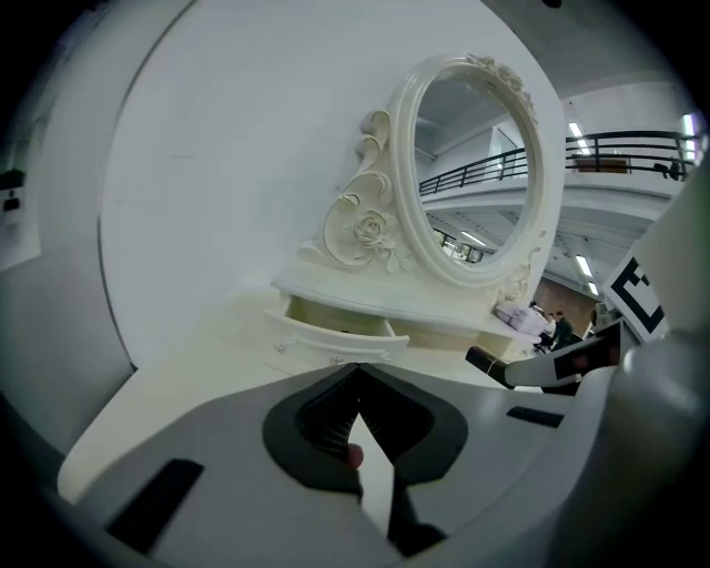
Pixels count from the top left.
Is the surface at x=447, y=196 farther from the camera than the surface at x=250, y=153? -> yes
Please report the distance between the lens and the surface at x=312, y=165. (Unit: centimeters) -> 28.8
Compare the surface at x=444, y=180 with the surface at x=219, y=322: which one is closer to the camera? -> surface at x=219, y=322
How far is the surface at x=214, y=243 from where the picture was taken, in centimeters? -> 30.5
